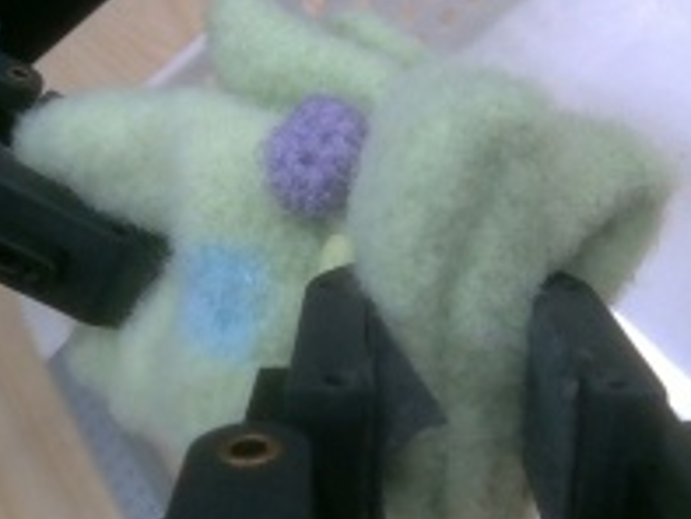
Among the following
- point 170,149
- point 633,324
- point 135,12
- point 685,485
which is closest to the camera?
point 685,485

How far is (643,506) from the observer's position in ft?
0.234

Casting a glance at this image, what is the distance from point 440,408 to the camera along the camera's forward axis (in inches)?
3.52

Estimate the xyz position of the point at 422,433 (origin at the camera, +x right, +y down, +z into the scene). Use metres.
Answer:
(0.009, 0.021, 0.091)

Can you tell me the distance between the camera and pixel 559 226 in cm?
8.8

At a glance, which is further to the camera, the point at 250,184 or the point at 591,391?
the point at 250,184

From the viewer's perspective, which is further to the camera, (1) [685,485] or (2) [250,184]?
(2) [250,184]

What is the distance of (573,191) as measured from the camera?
0.287 ft

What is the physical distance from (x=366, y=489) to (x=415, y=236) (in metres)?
0.028

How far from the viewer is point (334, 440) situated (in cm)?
7.2

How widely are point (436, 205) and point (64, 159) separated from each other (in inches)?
3.37

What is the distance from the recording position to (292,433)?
0.231 feet

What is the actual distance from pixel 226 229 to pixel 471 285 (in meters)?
0.048

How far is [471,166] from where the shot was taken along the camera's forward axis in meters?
0.083

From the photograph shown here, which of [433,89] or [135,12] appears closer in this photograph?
[433,89]

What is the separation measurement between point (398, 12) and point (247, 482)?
0.859ft

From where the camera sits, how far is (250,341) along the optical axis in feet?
0.354

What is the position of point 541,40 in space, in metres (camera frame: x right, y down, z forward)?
(0.081, -0.090, 0.312)

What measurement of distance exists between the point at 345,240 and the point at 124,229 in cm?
6.0

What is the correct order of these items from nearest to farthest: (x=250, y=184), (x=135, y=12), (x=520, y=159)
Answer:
(x=520, y=159) < (x=250, y=184) < (x=135, y=12)

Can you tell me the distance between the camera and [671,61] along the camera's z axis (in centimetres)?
28.5

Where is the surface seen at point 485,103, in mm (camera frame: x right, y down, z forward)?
(15, -17, 84)
